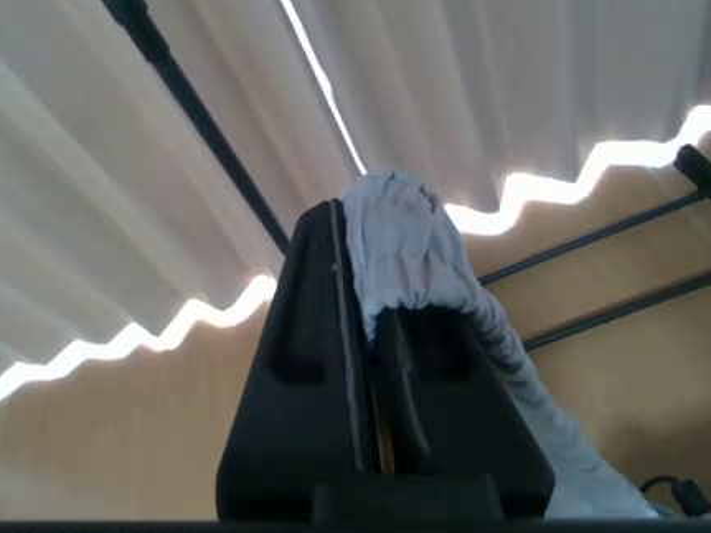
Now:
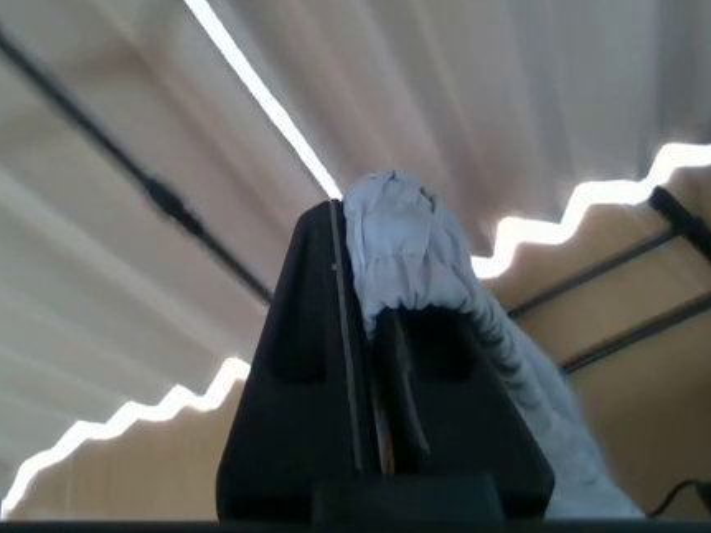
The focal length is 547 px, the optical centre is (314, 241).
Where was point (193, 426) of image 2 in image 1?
[146, 366]
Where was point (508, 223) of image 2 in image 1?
[519, 181]
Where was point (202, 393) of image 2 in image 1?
[158, 333]
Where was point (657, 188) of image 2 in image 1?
[685, 147]
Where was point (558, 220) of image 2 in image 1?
[573, 179]
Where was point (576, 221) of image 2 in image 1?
[592, 181]
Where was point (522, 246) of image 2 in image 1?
[530, 205]
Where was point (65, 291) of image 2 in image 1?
[12, 182]
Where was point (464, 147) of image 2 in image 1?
[483, 66]
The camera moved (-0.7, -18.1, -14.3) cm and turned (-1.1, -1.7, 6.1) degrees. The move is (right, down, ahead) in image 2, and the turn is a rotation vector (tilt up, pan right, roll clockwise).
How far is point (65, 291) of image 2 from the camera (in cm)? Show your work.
Same point in image 1: (12, 182)
Lens distortion: small
Corrected for the turn = (12, 182) rotated by (1.1, 1.7, -6.1) degrees = (27, 204)
Shift in y = 204 - 291 = -87 px
Pixels from centre = 204 - 241 = -37 px
Depth = (focal length × move down - pixels from centre × move ahead) / shift = (547 × (-18.1) - (-37) × (-14.3)) / (-87) = (-9900.7 - 529.1) / (-87) = -10429.8 / (-87) = 119.9 cm
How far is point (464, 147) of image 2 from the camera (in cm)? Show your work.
Same point in image 1: (483, 66)
Lens distortion: small
Corrected for the turn = (483, 66) rotated by (1.1, 1.7, -6.1) degrees = (482, 35)
Shift in y = 35 - 147 = -112 px
Pixels from centre = 35 - 241 = -206 px
Depth = (focal length × move down - pixels from centre × move ahead) / shift = (547 × (-18.1) - (-206) × (-14.3)) / (-112) = (-9900.7 - 2945.8) / (-112) = -12846.5 / (-112) = 114.7 cm
